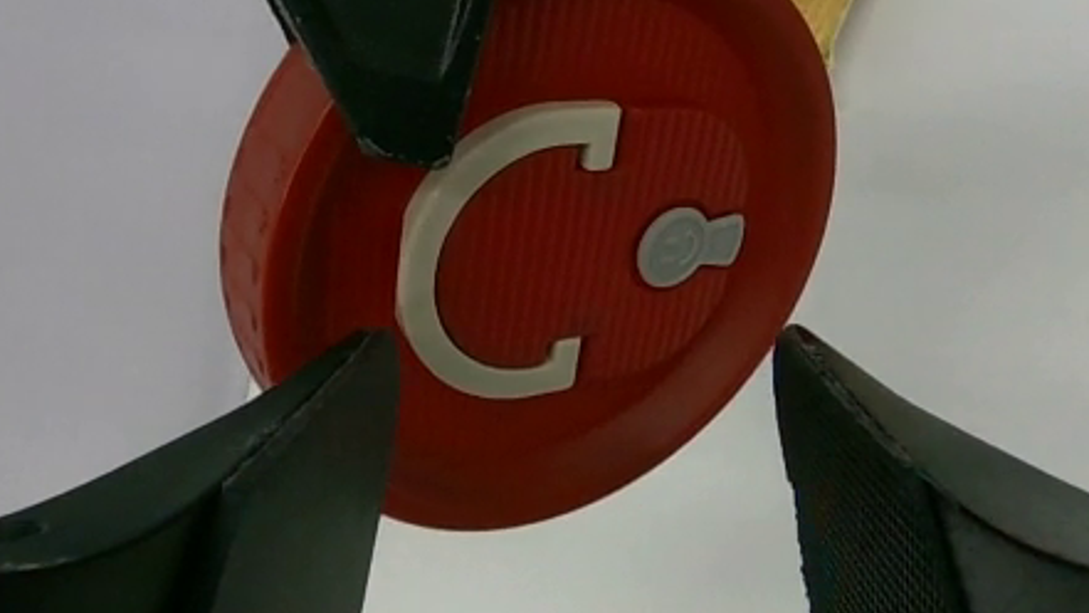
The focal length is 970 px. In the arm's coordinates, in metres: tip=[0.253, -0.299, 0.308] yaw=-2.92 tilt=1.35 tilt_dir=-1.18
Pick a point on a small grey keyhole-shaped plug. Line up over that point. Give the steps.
Small grey keyhole-shaped plug: pixel (682, 240)
Going straight down, the gripper lands at: (1053, 530)
Offset right in the picture ≈ 0.001 m
Offset up in the picture ≈ 0.029 m
Picture right, in the arm's axes = (cos(yaw), sin(yaw)) = (cos(-2.92), sin(-2.92)) = (-0.976, -0.220)
Picture up, in the arm's axes = (-sin(yaw), cos(yaw)) = (0.220, -0.976)
Move = offset right · picture right + offset up · picture up = 0.001 · (-0.976, -0.220) + 0.029 · (0.220, -0.976) = (0.005, -0.029) m
New position = tip + move = (0.253, -0.299) + (0.005, -0.029) = (0.258, -0.328) m
Length of the move = √(0.005² + (-0.029)²) = 0.029 m
Lined up to begin with (within 0.02 m)? 0.029 ≥ 0.02, so no
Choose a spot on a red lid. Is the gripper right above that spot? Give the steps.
Red lid: pixel (584, 283)
Going straight down, the gripper lands at: (1053, 530)
Offset right in the picture ≈ -0.011 m
Offset up in the picture ≈ 0.019 m
Picture right, in the arm's axes = (cos(yaw), sin(yaw)) = (cos(-2.92), sin(-2.92)) = (-0.976, -0.220)
Picture up, in the arm's axes = (-sin(yaw), cos(yaw)) = (0.220, -0.976)
Move = offset right · picture right + offset up · picture up = -0.011 · (-0.976, -0.220) + 0.019 · (0.220, -0.976) = (0.015, -0.016) m
New position = tip + move = (0.253, -0.299) + (0.015, -0.016) = (0.268, -0.315) m
Length of the move = √(0.015² + (-0.016)²) = 0.022 m
Lined up (within 0.02 m)? 0.022 ≥ 0.02, so no
